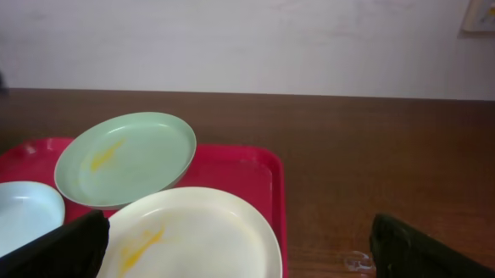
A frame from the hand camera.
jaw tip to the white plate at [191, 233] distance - 219 millimeters.
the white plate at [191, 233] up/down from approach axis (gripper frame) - Down: 156 millimeters.
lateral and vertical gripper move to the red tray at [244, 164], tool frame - Right: 8 millimeters, then down: 149 millimeters.
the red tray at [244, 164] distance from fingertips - 310 millimeters.
